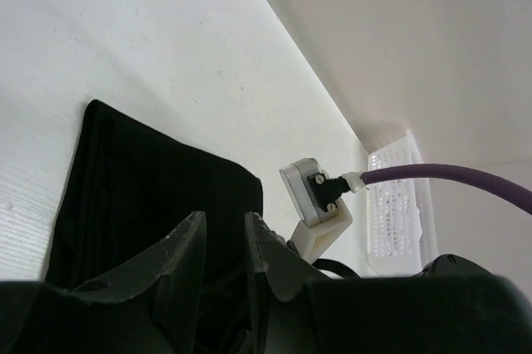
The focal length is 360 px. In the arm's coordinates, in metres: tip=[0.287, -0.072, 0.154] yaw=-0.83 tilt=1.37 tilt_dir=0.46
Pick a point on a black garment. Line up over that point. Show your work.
Black garment: at (137, 181)
Going straight down, the gripper lands at: (52, 251)
Error right in the picture ≈ 0.055 m
Error up in the picture ≈ 0.063 m
Picture right, in the arm's axes = (cos(yaw), sin(yaw)) = (cos(-0.83), sin(-0.83)) = (0.675, -0.738)
Picture up, in the arm's axes = (-sin(yaw), cos(yaw)) = (0.738, 0.675)
Move = error right × picture right + error up × picture up = 0.055 × (0.675, -0.738) + 0.063 × (0.738, 0.675) = (0.084, 0.002) m
Goal = tip + move = (0.287, -0.072) + (0.084, 0.002) = (0.371, -0.070) m
Distance to move = √(0.084² + 0.002²) = 0.084 m
Lined up already (within 0.02 m)? 0.084 ≥ 0.02, so no
